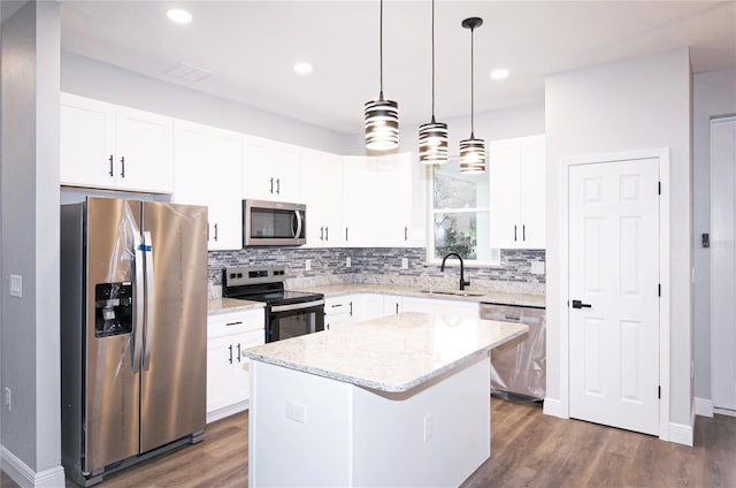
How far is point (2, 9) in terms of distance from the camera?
2.73 meters

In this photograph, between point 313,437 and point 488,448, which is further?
point 488,448

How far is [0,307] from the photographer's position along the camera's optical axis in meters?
2.98

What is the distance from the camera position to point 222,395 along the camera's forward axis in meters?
3.54

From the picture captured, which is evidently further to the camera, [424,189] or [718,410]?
[424,189]

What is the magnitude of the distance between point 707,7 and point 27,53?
4004 millimetres

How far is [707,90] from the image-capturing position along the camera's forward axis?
12.4ft

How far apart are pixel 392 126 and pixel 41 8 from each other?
2.18 m

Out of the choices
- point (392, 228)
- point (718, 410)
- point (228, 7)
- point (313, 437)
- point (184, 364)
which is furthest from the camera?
point (392, 228)

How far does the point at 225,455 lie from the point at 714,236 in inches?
166

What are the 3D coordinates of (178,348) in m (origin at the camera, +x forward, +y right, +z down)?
(3.08, -1.28, 0.71)

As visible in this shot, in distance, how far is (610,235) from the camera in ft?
11.5

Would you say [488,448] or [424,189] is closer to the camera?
[488,448]

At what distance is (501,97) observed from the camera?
427cm

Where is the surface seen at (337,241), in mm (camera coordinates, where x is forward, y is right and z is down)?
(5121, -344, -32)

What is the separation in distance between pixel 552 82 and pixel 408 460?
3145 mm

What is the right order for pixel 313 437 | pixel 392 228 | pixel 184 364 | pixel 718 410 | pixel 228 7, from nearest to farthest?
pixel 313 437, pixel 228 7, pixel 184 364, pixel 718 410, pixel 392 228

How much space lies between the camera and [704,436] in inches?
131

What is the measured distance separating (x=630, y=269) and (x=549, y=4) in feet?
6.62

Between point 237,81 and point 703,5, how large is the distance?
3.26 metres

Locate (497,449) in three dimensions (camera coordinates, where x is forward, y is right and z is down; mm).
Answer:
(3125, 891, 1413)

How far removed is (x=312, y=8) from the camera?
2641mm

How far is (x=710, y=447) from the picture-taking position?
3162mm
